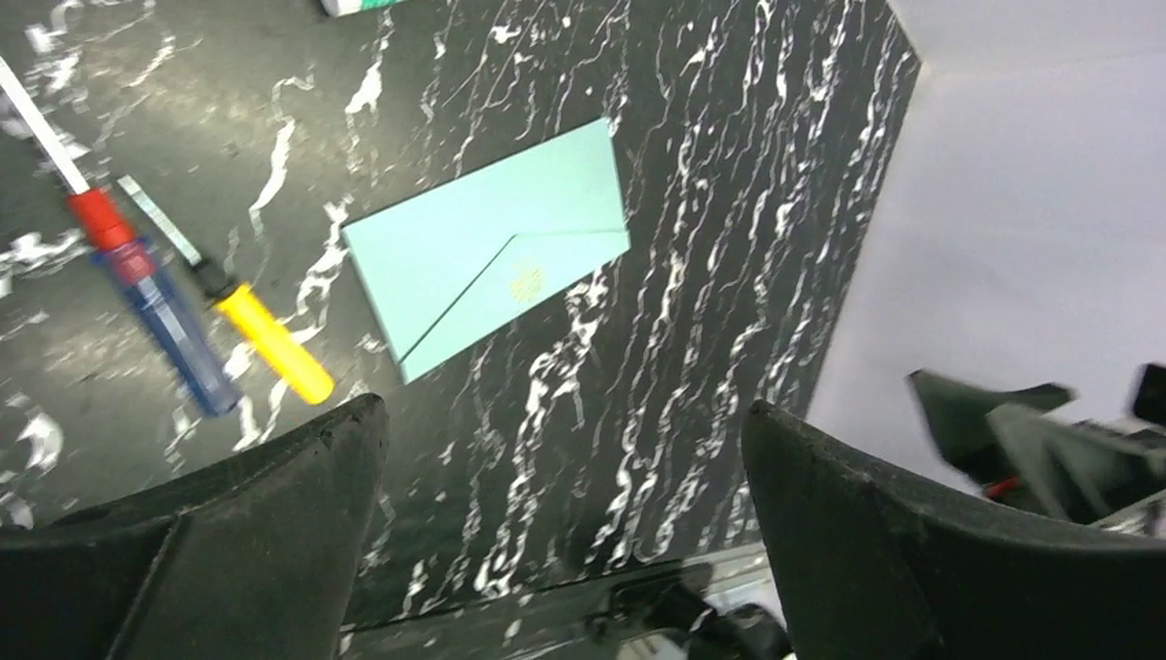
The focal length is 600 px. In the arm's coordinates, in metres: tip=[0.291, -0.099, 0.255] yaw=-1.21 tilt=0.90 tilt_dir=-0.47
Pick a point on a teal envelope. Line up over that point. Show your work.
Teal envelope: pixel (468, 253)
Going straight down, the gripper lands at: (263, 264)
Error right in the picture ~ 0.126 m
Error up in the picture ~ -0.009 m
Picture right, in the arm's axes = (cos(yaw), sin(yaw)) = (cos(-1.21), sin(-1.21)) = (0.353, -0.936)
Picture up, in the arm's axes = (-sin(yaw), cos(yaw)) = (0.936, 0.353)
Move = error right * picture right + error up * picture up = 0.126 * (0.353, -0.936) + (-0.009) * (0.936, 0.353) = (0.036, -0.121) m
Target = tip + move = (0.291, -0.099) + (0.036, -0.121) = (0.327, -0.220) m
Distance to move = sqrt(0.036**2 + (-0.121)**2) = 0.126 m
Lined up before moving (within 0.02 m)? 0.126 >= 0.02, so no
